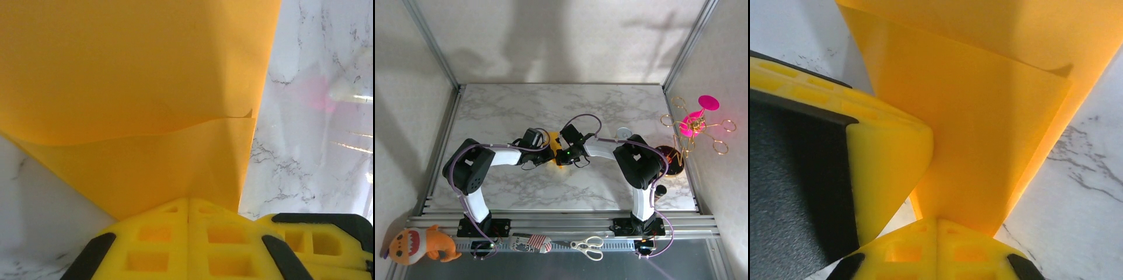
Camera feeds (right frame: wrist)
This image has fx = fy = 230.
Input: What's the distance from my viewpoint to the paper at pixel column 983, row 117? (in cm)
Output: 7.4 centimetres.
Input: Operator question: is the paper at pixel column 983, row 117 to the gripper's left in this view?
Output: No.
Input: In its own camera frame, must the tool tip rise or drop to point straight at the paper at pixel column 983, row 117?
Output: Up.
